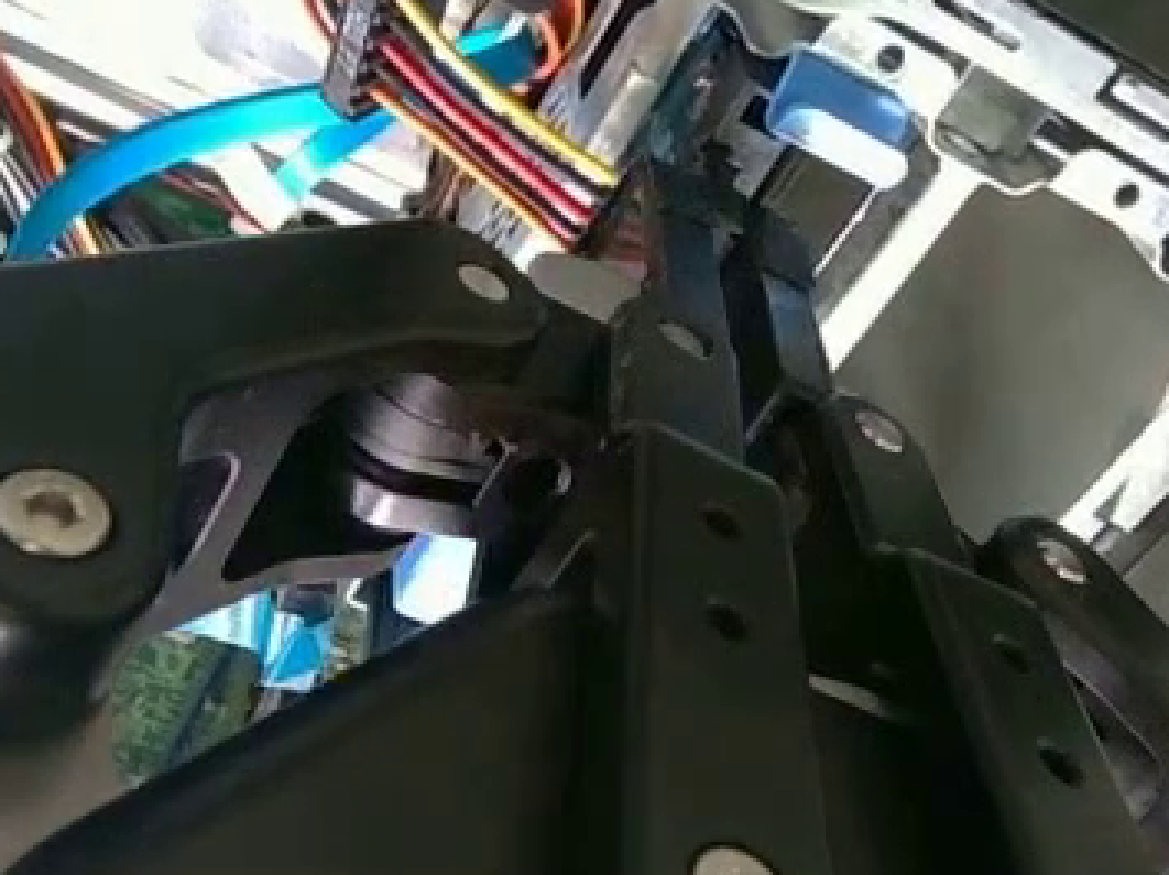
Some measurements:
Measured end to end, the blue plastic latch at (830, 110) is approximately 1.6 cm.
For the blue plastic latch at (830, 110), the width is 1.0 cm.
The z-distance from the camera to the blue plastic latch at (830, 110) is 14.8 cm.
